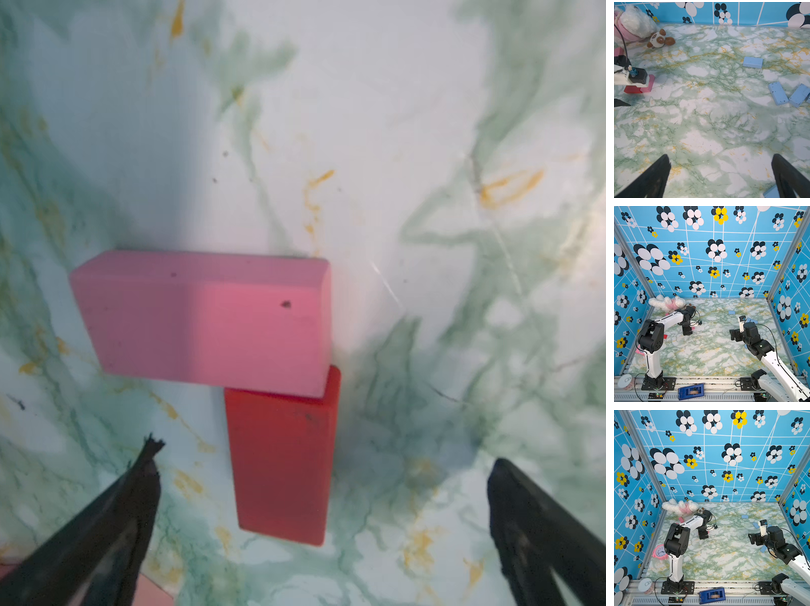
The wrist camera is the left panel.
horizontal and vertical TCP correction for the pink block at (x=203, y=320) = 2.6 cm to the left; 4.6 cm up
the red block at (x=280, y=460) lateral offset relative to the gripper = 1.0 cm to the left
